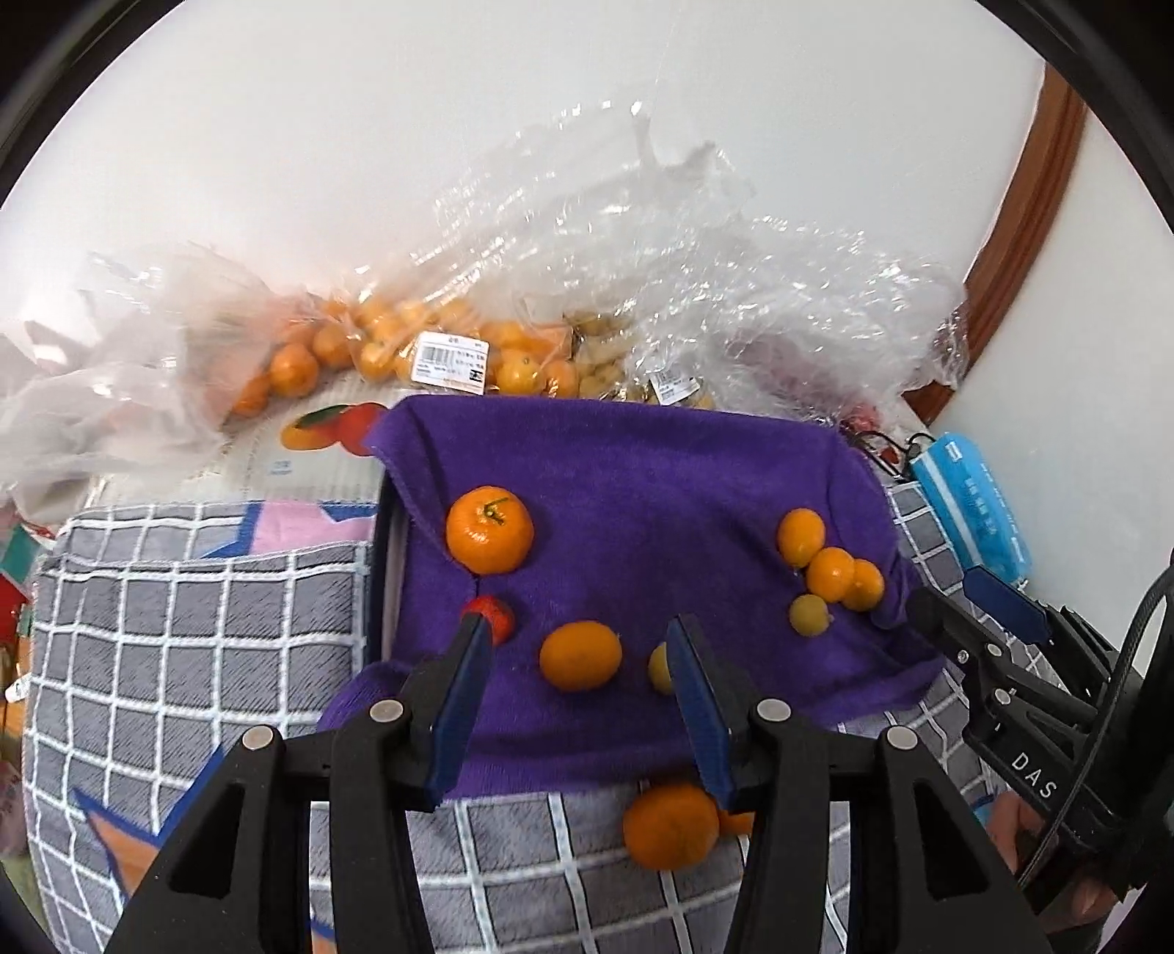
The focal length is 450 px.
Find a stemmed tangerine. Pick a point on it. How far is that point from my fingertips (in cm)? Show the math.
Where the fingertips would meet: at (578, 627), depth ≈ 13.1 cm
Stemmed tangerine: at (490, 530), depth ≈ 20.3 cm
Forward = object depth − fingertip depth = 20.3 − 13.1 = 7.2 cm
Right of the fingertips ≈ -4.0 cm
Down from the fingertips ≈ -2.5 cm
Total distance = √(forward² + right² + down²) = √(7.2² + (-4.0)² + (-2.5)²) = 8.6 cm
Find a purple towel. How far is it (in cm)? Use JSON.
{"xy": [646, 485], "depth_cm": 28.3}
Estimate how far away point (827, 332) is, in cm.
26.3
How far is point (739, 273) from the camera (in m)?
0.265
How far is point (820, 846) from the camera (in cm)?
4.3
